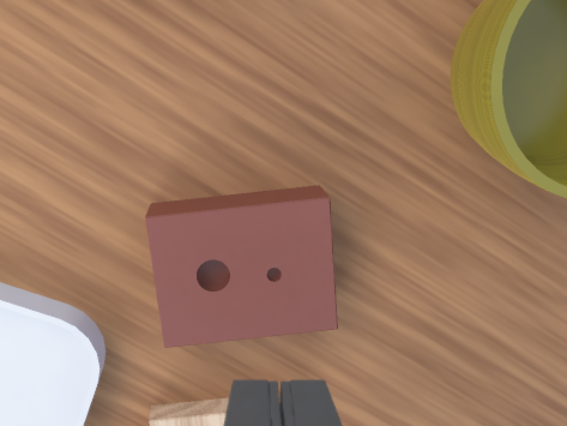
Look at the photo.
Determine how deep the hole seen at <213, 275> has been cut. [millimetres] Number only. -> 7
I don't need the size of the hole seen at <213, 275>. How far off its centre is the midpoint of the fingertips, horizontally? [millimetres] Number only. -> 13
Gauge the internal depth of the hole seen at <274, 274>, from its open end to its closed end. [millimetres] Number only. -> 4
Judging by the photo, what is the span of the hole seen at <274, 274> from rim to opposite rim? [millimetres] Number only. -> 5
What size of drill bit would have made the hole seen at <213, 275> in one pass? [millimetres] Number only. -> 12
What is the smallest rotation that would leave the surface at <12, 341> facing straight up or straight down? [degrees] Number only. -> 0
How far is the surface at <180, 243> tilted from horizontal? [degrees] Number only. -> 0
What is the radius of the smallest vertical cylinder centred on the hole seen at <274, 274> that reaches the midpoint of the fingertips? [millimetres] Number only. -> 8
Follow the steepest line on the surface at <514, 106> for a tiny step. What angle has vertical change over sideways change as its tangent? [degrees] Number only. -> 0
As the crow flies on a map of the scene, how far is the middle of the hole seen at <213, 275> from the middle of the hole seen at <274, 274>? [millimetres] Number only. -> 21
